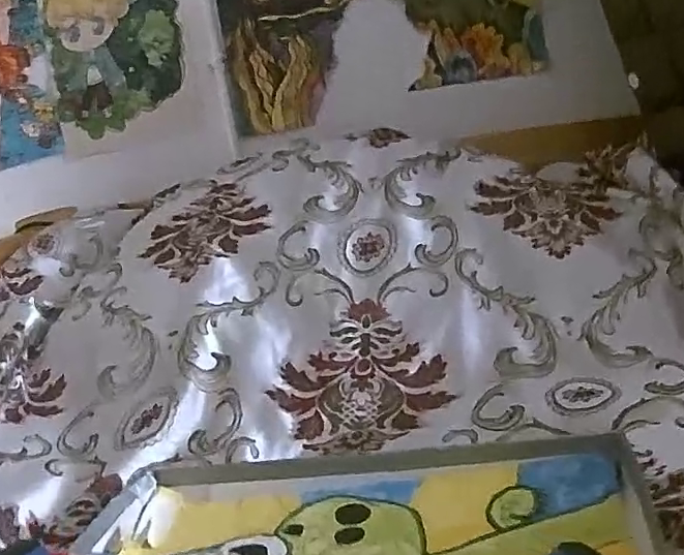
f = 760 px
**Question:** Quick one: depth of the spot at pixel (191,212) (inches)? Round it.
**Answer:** 36 inches

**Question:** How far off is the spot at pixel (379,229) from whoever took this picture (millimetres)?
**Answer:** 819 millimetres

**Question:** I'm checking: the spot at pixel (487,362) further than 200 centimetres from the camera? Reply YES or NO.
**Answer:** NO

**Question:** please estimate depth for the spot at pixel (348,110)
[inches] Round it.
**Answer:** 49 inches

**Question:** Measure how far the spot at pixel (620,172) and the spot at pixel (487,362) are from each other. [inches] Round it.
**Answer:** 17 inches

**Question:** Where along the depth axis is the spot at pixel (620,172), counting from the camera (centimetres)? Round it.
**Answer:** 96 centimetres

